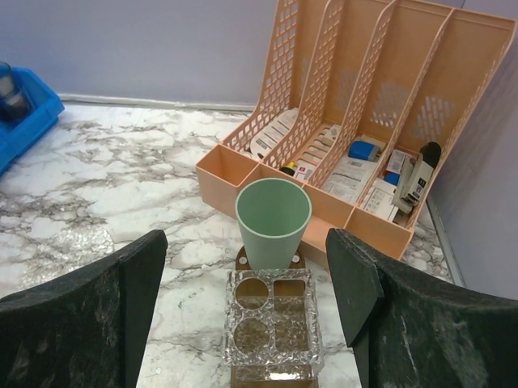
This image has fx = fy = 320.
tool tip to the green cup: 27 cm
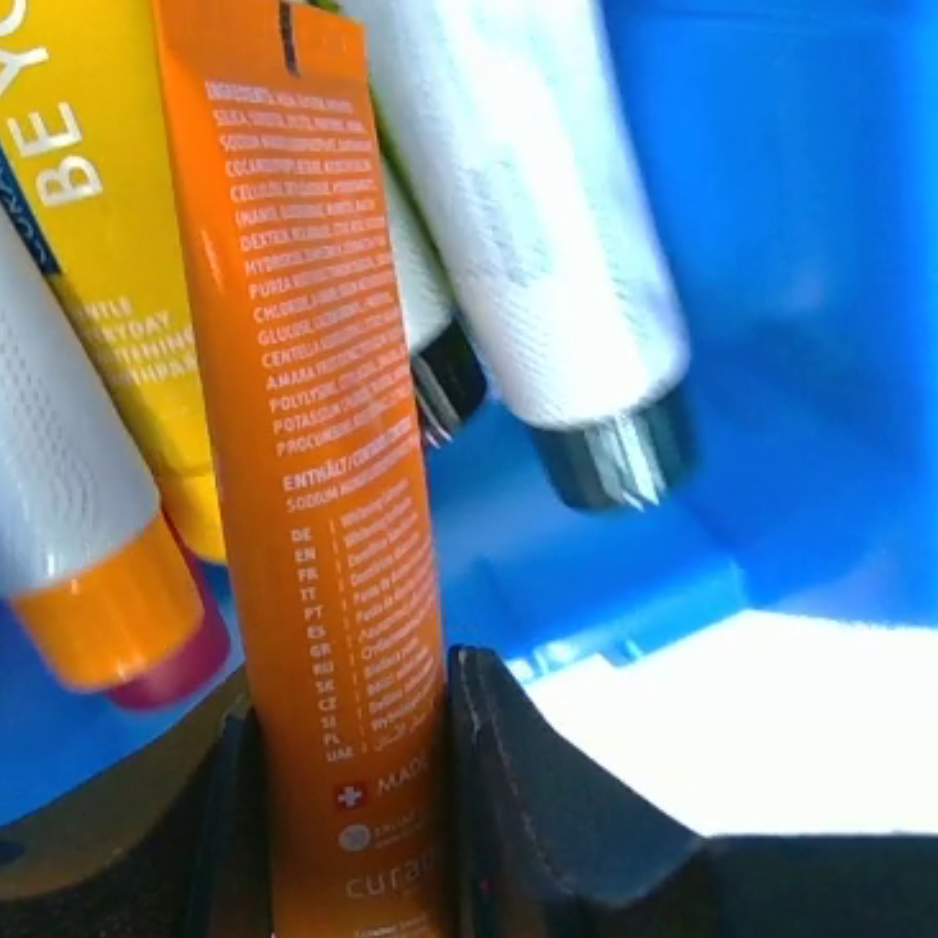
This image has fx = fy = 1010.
tool tip to the orange tube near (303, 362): 6 cm
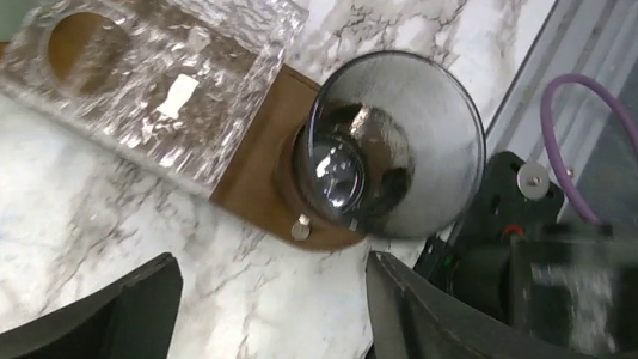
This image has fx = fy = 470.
tool tip to the brown wooden tray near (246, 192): 14 cm
